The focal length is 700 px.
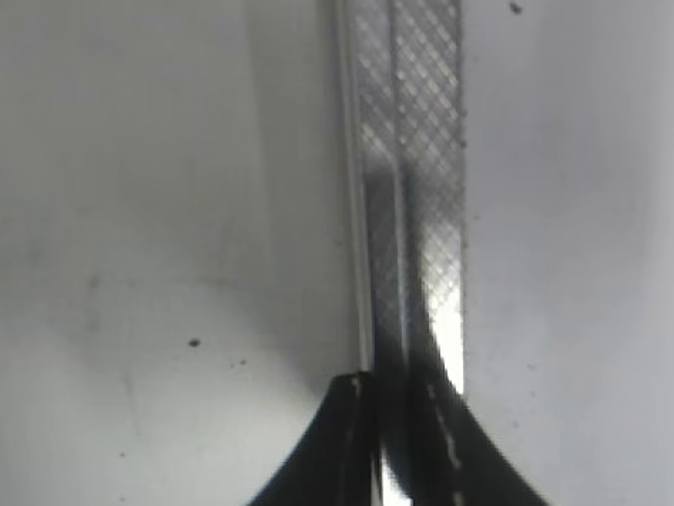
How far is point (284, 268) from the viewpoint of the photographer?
0.117m

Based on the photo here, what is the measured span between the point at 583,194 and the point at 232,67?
0.062 metres

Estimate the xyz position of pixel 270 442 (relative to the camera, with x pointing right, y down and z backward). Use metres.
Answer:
(-0.012, 0.035, -0.130)

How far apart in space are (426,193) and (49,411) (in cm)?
7.4

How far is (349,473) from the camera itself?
0.284ft

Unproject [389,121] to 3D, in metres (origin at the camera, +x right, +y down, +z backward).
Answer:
(0.008, -0.020, -0.105)

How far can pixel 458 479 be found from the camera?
84 millimetres

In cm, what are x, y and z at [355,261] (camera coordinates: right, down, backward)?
(0.3, 0.1, -11.6)

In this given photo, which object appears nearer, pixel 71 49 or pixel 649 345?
pixel 71 49

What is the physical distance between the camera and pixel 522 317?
0.124 metres

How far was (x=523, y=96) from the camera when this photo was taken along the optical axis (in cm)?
11.2

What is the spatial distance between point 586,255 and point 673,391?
0.119ft

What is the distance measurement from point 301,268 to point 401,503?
48 mm

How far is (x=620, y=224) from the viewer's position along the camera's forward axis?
0.121m

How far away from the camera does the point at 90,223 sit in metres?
0.112

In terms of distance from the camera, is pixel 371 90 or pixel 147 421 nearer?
pixel 371 90

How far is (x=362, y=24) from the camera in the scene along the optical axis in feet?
0.329

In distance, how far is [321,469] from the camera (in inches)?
3.41
